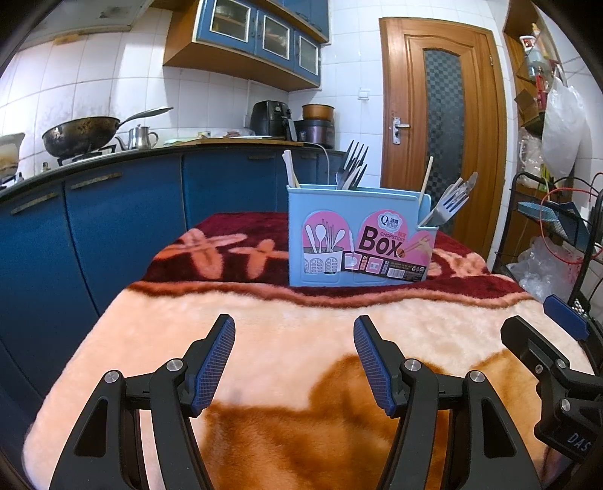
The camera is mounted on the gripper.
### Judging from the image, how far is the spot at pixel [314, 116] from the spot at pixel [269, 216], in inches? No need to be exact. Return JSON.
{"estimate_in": 47}

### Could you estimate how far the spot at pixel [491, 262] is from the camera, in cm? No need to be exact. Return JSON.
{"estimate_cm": 116}

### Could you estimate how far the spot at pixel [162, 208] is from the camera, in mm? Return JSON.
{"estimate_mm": 613}

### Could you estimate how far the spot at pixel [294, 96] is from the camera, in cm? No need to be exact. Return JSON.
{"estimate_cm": 157}

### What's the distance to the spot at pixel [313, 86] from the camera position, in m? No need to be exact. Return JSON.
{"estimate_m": 1.41}

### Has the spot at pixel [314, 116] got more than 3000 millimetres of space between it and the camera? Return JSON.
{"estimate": false}

